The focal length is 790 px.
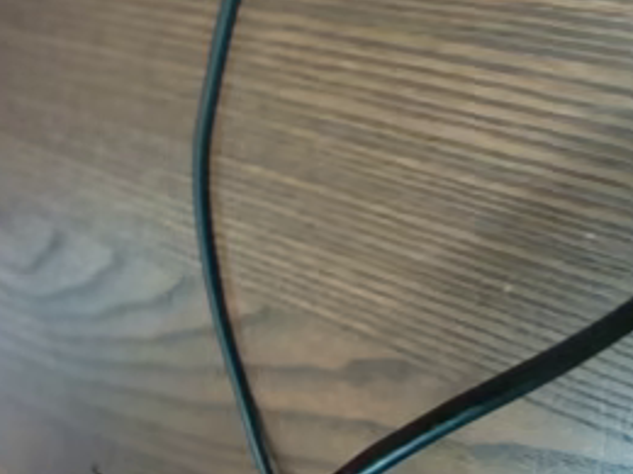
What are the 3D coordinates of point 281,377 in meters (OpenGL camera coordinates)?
(-0.009, -0.041, -0.238)

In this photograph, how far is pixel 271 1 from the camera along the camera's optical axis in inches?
8.08

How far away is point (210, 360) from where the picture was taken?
0.257 meters

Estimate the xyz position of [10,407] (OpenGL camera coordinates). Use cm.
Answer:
(-11.9, -6.8, -34.3)

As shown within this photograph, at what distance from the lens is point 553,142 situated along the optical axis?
0.539 ft

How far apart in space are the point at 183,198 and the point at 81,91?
51 millimetres

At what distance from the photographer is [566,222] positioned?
0.167 metres

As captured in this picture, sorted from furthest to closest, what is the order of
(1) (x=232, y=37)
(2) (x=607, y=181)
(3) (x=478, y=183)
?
1. (1) (x=232, y=37)
2. (3) (x=478, y=183)
3. (2) (x=607, y=181)

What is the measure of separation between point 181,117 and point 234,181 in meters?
0.025

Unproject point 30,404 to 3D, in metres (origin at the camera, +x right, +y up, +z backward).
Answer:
(-0.109, -0.066, -0.333)

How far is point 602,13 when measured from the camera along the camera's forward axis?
151mm

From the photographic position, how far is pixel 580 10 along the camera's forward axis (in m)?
0.154

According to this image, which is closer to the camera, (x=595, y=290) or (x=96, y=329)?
(x=595, y=290)

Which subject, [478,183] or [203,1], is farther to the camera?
[203,1]

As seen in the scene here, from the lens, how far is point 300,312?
0.227 m

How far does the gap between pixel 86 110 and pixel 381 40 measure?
0.378 feet

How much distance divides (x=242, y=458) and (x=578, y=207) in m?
0.145

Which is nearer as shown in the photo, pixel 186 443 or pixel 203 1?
pixel 203 1

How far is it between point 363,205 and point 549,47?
0.064 m

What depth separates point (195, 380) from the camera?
0.865ft

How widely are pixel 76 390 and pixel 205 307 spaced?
0.087 m

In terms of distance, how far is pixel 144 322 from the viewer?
0.894 feet

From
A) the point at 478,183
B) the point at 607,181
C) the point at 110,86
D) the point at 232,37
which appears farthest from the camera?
the point at 110,86
